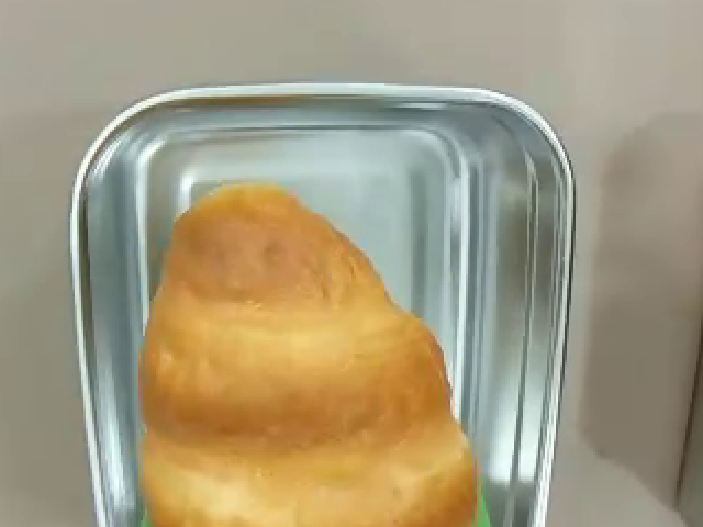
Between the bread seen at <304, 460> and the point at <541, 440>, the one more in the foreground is the bread seen at <304, 460>.
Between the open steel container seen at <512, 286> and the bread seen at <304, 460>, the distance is 14.5 centimeters.
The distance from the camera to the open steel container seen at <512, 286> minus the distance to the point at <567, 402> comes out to -5.0 centimeters.
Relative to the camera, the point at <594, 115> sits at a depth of 26.1 centimeters.
